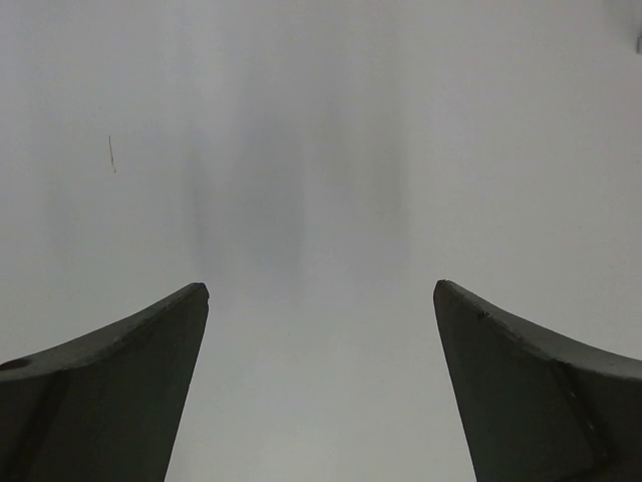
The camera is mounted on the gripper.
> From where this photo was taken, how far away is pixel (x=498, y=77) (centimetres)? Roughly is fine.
Close to 27 centimetres.
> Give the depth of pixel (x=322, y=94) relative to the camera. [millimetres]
Approximately 269 millimetres.
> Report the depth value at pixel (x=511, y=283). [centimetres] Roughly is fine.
Approximately 29 centimetres.
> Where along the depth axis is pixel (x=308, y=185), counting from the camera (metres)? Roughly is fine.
It's roughly 0.28 metres from the lens.
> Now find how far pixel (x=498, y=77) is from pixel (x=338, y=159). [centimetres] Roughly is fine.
Roughly 13 centimetres in a straight line.
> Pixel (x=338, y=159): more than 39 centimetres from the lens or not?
No
